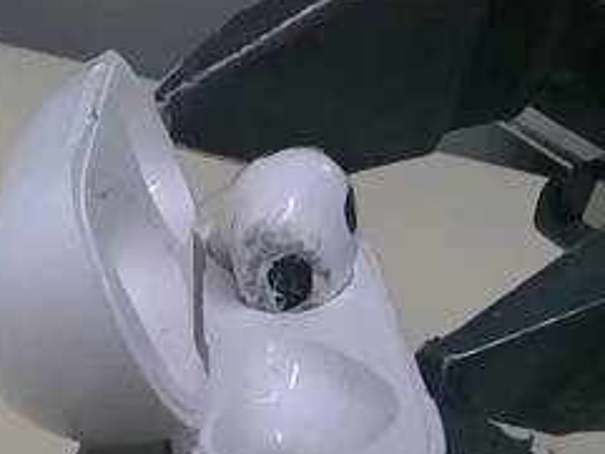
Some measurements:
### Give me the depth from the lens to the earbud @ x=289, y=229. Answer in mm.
80 mm

